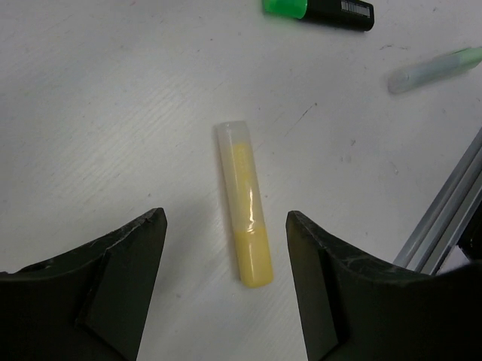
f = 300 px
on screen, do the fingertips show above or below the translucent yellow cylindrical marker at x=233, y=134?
Below.
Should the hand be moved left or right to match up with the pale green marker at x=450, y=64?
Right.
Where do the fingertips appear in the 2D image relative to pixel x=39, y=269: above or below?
Above.
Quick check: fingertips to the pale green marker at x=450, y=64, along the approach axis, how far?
~18.7 cm.
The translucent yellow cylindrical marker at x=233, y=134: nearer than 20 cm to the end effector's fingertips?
Yes.
